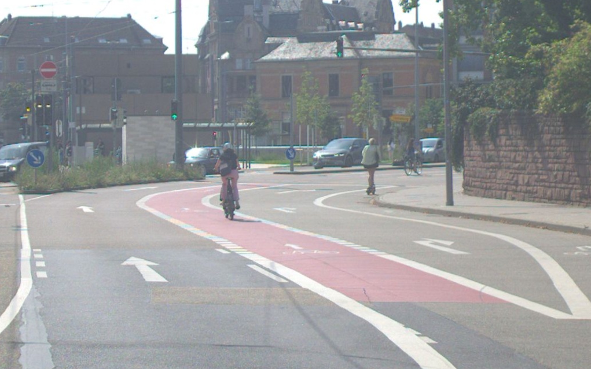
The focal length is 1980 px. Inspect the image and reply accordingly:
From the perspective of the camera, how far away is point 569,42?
1894 inches

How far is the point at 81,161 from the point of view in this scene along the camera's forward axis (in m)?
67.4

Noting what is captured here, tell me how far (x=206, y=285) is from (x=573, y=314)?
4.11 m

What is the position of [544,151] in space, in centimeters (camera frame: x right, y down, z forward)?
(648, -85, 5153)

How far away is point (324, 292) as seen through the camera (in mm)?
19965

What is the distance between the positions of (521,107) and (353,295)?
3500cm

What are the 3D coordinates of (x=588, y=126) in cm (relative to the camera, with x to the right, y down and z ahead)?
(701, -138, 4755)

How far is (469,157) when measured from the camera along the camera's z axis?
50.3 m

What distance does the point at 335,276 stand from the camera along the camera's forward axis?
22108 millimetres

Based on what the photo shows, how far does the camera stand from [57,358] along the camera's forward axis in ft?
44.2

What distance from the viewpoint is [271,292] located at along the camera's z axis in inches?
786

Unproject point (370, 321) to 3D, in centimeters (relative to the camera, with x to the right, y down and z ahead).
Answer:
(64, 117, 1696)

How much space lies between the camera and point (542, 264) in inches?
979

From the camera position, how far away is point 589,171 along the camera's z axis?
47462 mm

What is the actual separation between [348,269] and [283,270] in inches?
30.0
